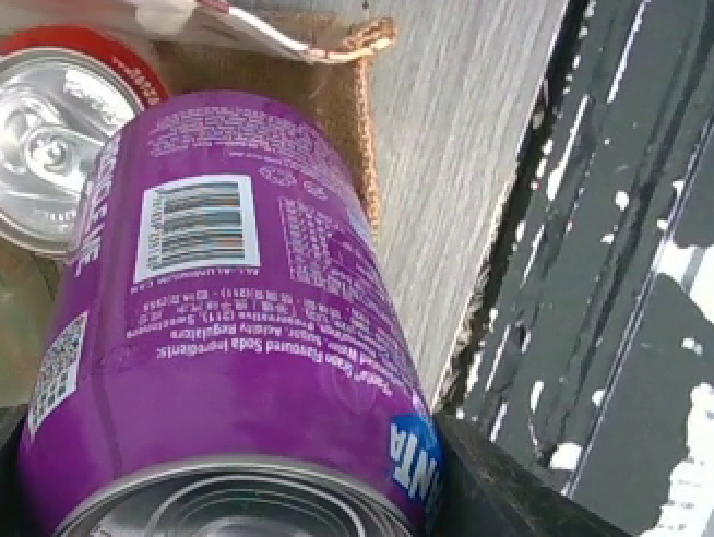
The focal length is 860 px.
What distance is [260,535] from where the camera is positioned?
111 mm

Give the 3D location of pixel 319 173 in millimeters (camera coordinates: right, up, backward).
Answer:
(-7, 18, -164)

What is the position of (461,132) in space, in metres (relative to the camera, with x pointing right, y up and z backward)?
(0.040, 0.053, -0.349)

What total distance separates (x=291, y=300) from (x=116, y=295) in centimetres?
2.6

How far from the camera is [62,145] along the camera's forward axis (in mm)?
218

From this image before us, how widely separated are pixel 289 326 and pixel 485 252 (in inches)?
10.18

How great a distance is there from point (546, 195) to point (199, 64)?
16.6 centimetres

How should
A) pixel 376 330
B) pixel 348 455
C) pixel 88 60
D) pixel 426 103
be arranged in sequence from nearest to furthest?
1. pixel 348 455
2. pixel 376 330
3. pixel 88 60
4. pixel 426 103

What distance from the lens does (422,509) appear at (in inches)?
4.59

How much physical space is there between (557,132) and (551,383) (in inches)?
4.17

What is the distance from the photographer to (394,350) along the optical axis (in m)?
0.130

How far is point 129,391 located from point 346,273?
42 millimetres

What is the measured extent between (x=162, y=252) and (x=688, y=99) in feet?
0.932

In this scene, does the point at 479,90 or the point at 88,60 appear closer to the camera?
the point at 88,60

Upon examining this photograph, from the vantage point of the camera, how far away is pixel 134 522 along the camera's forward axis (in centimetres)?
10.7

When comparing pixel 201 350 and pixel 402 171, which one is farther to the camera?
pixel 402 171

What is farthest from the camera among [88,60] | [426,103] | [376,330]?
[426,103]

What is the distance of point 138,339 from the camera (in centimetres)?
11.4

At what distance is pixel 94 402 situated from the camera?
109mm

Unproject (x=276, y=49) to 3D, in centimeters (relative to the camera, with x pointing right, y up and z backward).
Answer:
(-1.8, 4.8, -19.1)

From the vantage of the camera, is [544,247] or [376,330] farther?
[544,247]

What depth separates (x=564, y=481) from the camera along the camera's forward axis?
15.41 inches

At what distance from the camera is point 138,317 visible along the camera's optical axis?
11.7 centimetres
